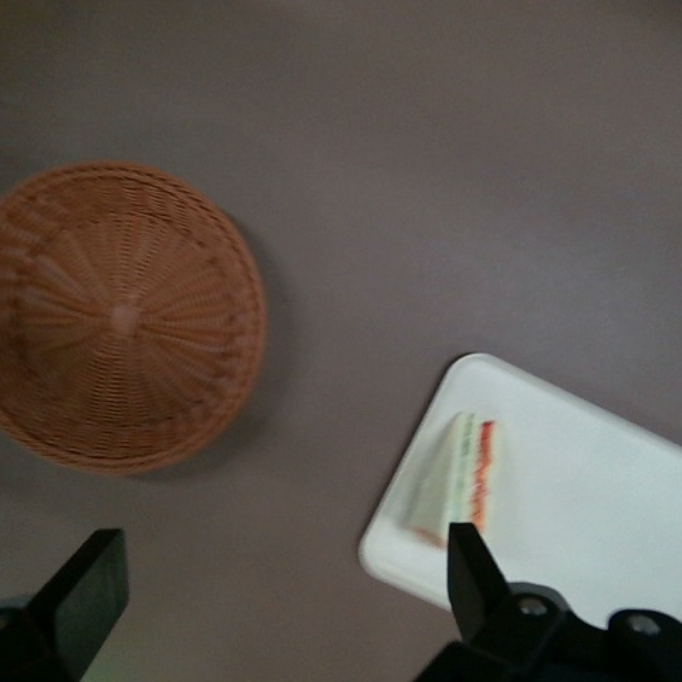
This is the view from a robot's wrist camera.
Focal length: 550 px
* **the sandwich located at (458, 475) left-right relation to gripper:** right
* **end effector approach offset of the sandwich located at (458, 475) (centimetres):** 40.4
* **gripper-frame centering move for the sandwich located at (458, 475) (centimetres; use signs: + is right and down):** 12.0, 15.2
